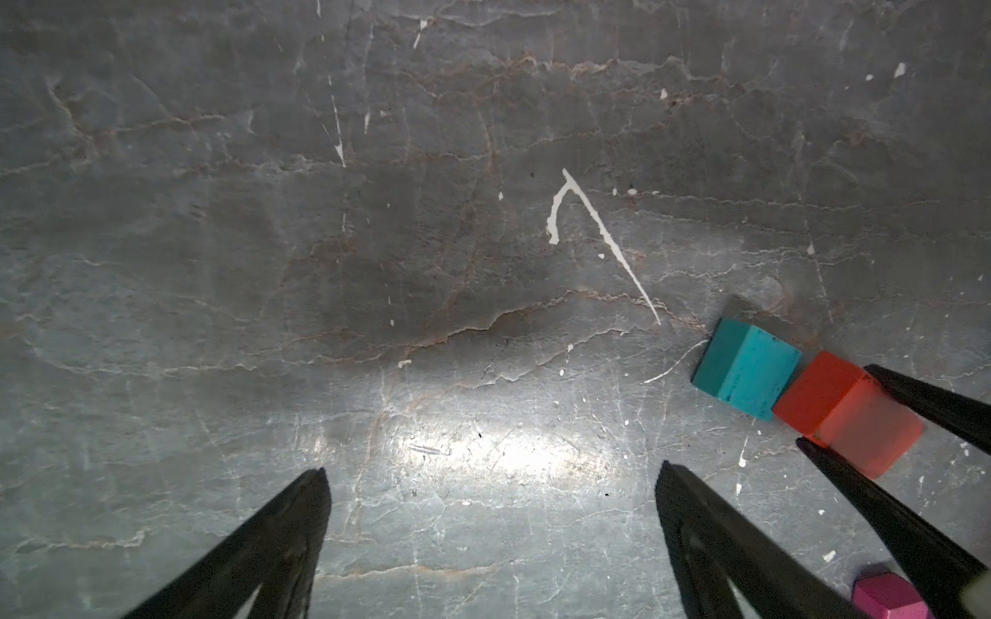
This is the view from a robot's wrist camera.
Moving straight along its axis, the tool tip reaches the level of the magenta block seen at (885, 596) after 0.031 m.
Moving straight along its axis, the tool tip reaches the level of the teal block seen at (748, 364) after 0.046 m.
Moving straight along its axis, the tool tip reaches the level of the red block seen at (834, 405) after 0.036 m.
